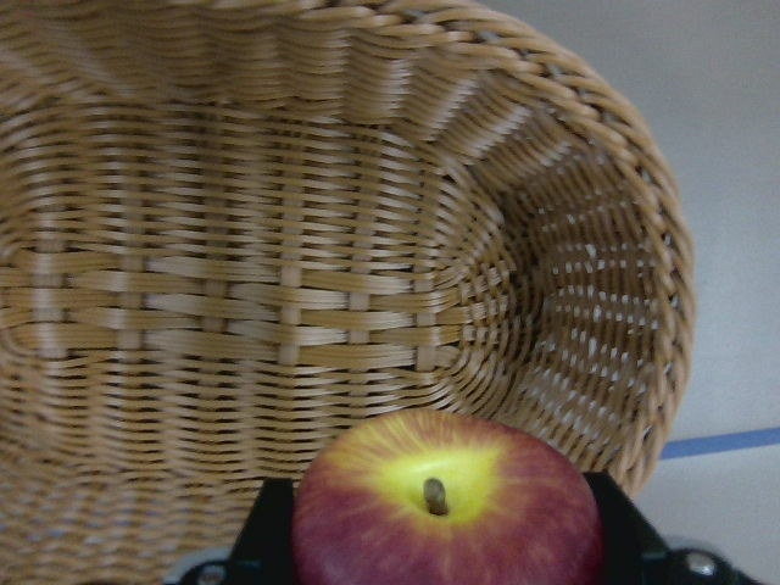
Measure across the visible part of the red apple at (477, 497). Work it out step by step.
Real size: about 6.9 cm
Opposite edges: (296, 497), (592, 497)
Apparent size = 592 - 296 = 296 px
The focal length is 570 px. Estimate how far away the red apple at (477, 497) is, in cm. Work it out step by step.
Depth = focal length * real size / apparent size = 570 * 6.9 / 296 = 13.3 cm
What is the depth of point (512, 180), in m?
0.237
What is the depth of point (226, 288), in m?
0.240
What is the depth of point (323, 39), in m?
0.182
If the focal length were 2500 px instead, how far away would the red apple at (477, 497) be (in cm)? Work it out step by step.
Depth = focal length * real size / apparent size = 2500 * 6.9 / 296 = 58.3 cm
